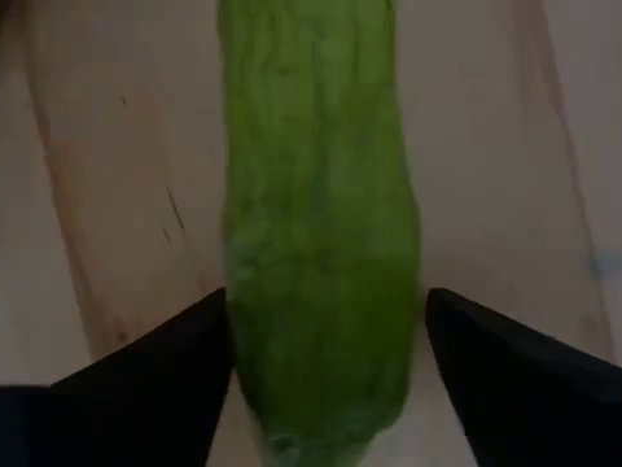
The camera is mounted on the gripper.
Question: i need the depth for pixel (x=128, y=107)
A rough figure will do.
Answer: approx. 4 inches

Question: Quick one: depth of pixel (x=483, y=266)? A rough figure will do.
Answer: approx. 4 inches

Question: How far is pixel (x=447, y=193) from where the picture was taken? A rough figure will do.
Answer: approx. 4 inches

